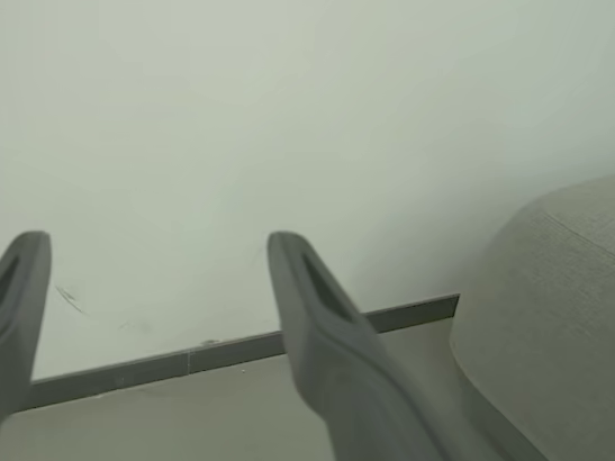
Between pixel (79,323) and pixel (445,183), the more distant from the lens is pixel (445,183).
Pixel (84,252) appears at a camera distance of 696 millimeters.
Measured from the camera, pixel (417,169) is 873 millimeters away.
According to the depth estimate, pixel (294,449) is 787 millimeters from the camera.
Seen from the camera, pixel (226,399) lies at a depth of 843 millimeters.
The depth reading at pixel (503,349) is 719 millimeters.
